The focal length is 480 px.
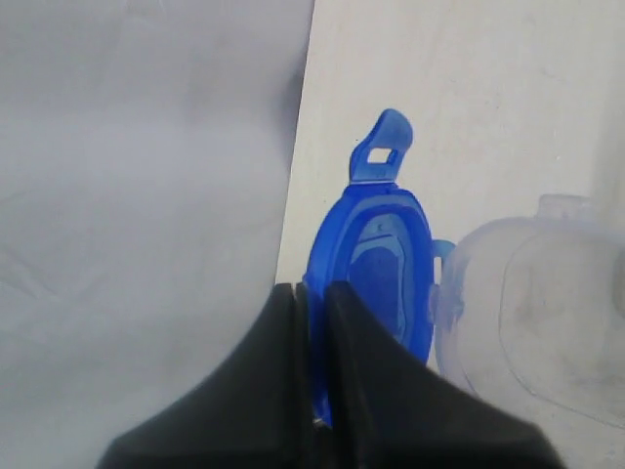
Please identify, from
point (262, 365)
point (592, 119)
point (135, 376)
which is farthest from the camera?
point (135, 376)

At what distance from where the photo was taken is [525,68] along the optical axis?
32.3 cm

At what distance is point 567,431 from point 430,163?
204 millimetres

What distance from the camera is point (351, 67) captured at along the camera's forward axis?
45.0 centimetres

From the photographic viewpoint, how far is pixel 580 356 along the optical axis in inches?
11.82

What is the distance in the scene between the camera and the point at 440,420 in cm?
6.2

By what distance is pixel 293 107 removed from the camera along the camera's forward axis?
50.8 centimetres

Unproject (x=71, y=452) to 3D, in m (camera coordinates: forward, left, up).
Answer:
(0.428, 0.211, -0.212)

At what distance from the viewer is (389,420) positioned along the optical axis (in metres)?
0.062

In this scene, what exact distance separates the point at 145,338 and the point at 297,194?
20.4 cm

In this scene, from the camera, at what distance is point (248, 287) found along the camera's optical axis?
1.685 feet

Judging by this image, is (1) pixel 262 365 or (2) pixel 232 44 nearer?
(1) pixel 262 365

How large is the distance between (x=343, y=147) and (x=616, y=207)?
236 millimetres

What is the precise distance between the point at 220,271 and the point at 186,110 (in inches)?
6.36

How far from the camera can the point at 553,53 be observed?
31.0 cm

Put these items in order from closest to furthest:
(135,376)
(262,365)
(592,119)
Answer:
(262,365), (592,119), (135,376)

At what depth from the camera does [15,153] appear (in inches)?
14.55

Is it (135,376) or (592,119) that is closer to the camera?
(592,119)

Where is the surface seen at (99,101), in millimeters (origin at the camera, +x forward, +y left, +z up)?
(397, 173, 91)

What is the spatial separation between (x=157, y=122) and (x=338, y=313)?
36.9 cm

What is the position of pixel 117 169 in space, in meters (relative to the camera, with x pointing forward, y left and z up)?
(0.415, 0.166, 0.037)

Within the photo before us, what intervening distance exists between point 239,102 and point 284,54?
0.229ft

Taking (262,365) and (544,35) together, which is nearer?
(262,365)
